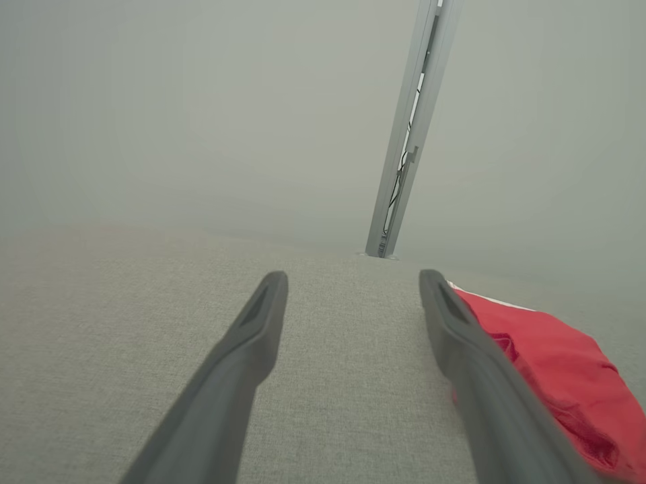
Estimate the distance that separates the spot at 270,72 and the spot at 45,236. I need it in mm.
420
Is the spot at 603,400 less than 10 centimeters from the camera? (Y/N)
N
